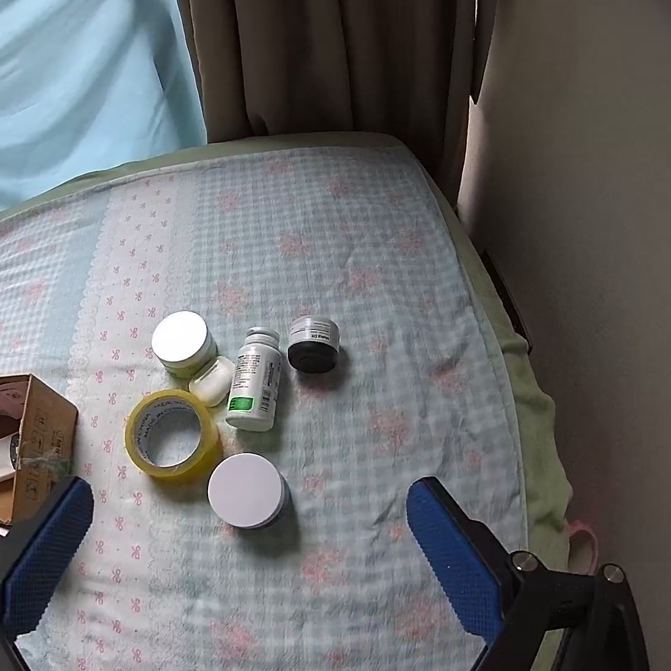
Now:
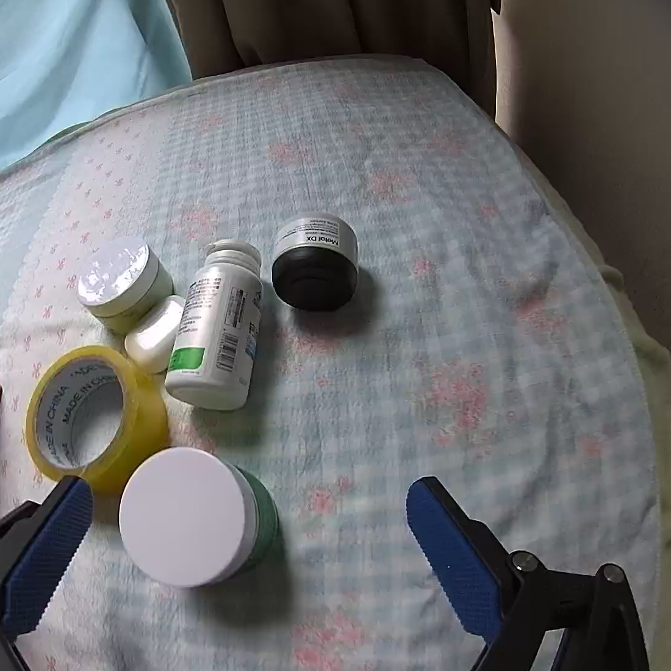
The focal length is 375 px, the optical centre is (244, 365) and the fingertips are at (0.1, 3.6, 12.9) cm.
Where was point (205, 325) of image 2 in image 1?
[252, 384]
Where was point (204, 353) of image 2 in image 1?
[253, 401]
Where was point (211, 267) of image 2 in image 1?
[251, 346]
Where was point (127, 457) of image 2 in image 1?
[204, 460]
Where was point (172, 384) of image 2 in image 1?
[231, 417]
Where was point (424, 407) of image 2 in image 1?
[372, 432]
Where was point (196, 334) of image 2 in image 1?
[247, 389]
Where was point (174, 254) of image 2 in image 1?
[215, 322]
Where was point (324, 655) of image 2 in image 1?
[319, 570]
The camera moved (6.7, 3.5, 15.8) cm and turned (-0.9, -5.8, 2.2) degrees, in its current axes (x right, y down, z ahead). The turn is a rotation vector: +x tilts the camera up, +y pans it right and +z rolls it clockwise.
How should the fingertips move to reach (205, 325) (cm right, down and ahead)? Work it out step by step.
In image 1: (252, 384)
Lens distortion: small
With the camera's turn undone = (252, 384) rotated by (0.9, 5.8, -2.2) degrees = (291, 377)
Disparity in x = 291 − 205 = 86 px
Pixels from centre = 291 − 244 = 47 px
Depth = (focal length × move right − pixels from centre × move ahead) / disparity = (375 × 6.7 − 47 × 15.8) / 86 = (2512.5 − 742.6) / 86 = 1769.9 / 86 = 20.6 cm
Right of the camera = (x − centre x) × depth / focal length = (205 − 244) × 20.6 / 375 = -2.1 cm
Down from the camera = (y − centre y) × depth / focal length = (325 − 365) × 20.6 / 375 = -2.2 cm
Offset = (right, down, depth) − fingertips = (-2.1, -2.2, 20.6) − (0.1, 3.6, 12.9) = (-2.2, -5.8, 7.7) cm
Between the fingers? no
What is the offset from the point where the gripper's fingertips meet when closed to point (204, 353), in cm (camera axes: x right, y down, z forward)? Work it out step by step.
In image 1: (253, 401)
Lens distortion: small
With the camera's turn undone = (253, 401) rotated by (0.9, 5.8, -2.2) degrees = (292, 394)
Disparity in x = 292 − 204 = 88 px
Pixels from centre = 292 − 244 = 48 px
Depth = (focal length × move right − pixels from centre × move ahead) / disparity = (375 × 6.7 − 48 × 15.8) / 88 = (2512.5 − 758.4) / 88 = 1754.1 / 88 = 19.9 cm
Right of the camera = (x − centre x) × depth / focal length = (204 − 244) × 19.9 / 375 = -2.1 cm
Down from the camera = (y − centre y) × depth / focal length = (353 − 365) × 19.9 / 375 = -0.6 cm
Offset = (right, down, depth) − fingertips = (-2.1, -0.6, 19.9) − (0.1, 3.6, 12.9) = (-2.2, -4.2, 7.0) cm
Between the fingers? no
